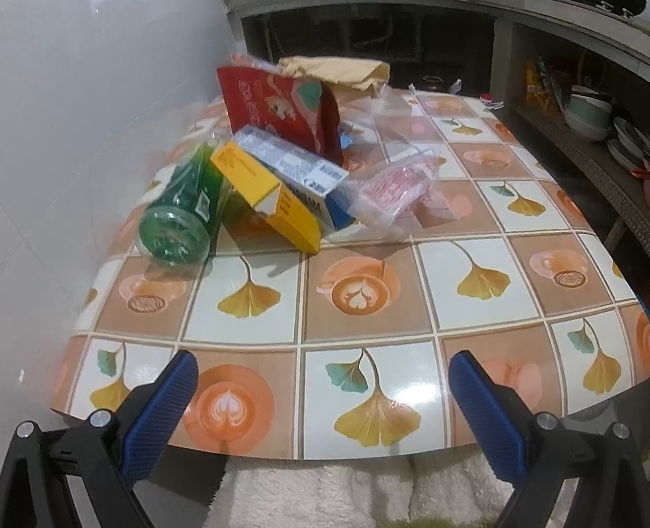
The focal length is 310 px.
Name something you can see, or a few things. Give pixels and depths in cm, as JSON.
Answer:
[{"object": "blue-and-white box", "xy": [295, 166], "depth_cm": 28.8}, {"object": "yellow box", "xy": [264, 198], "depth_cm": 22.8}, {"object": "green plastic bottle", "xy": [181, 213], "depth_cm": 23.4}, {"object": "red snack bag", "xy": [279, 108], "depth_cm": 30.9}, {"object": "fluffy white cloth", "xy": [320, 501], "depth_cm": 15.4}, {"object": "crumpled brown paper bag", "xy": [335, 72], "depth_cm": 31.7}]

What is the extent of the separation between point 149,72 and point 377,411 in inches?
24.11

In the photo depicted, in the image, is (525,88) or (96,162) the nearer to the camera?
(96,162)

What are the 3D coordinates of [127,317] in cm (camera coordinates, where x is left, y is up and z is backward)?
(17.5, -4.7, -23.2)

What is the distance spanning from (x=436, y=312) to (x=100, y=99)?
1.579 ft

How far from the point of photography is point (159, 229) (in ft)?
0.77

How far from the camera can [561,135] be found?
677mm

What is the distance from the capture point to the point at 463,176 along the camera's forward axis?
0.34m

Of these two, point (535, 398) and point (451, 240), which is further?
point (451, 240)

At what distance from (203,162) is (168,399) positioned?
267 millimetres

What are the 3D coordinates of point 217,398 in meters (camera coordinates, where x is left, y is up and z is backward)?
(0.073, -0.092, -0.190)

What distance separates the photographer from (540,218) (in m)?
0.27

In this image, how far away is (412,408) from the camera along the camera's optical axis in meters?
0.17

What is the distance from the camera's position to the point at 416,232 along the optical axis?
0.914 ft

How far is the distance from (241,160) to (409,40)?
4.521 feet

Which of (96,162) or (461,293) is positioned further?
(96,162)

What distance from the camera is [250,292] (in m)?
0.25

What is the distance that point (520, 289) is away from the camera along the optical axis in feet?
0.72
